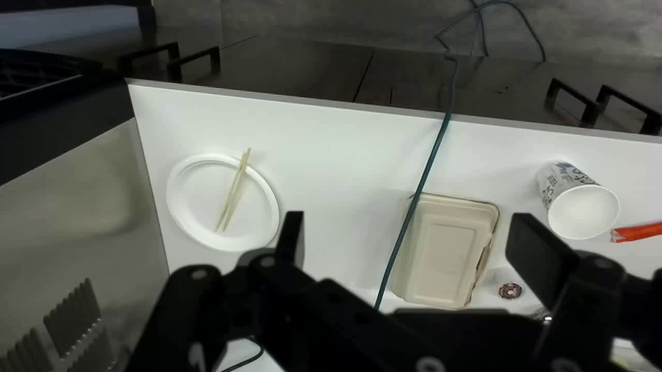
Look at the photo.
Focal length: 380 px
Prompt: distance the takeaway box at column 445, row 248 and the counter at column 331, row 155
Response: 24.5 cm

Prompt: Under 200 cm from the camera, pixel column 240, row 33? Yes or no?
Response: yes

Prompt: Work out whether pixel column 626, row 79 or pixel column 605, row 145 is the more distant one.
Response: pixel column 626, row 79

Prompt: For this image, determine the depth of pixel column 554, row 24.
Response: 122.0 cm

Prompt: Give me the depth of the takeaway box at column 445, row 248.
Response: 62.3 cm

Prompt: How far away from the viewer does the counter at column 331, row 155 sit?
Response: 65.7 cm

